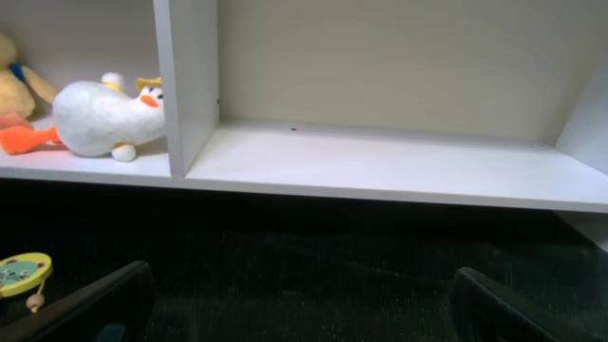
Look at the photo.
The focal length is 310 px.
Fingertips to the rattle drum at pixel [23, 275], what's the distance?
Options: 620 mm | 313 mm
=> 313 mm
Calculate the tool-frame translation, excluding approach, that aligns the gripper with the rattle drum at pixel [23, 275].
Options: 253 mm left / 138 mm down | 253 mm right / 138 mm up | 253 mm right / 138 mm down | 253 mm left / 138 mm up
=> 253 mm left / 138 mm down
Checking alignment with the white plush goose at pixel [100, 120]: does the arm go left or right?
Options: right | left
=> left
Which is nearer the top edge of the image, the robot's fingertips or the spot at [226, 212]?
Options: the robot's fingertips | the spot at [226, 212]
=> the spot at [226, 212]
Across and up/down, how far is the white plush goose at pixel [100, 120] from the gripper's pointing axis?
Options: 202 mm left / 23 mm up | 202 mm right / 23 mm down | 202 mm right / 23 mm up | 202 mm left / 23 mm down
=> 202 mm left / 23 mm down
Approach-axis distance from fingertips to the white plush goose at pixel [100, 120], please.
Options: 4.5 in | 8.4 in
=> 8.4 in
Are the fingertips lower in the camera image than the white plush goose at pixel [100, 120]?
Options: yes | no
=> yes
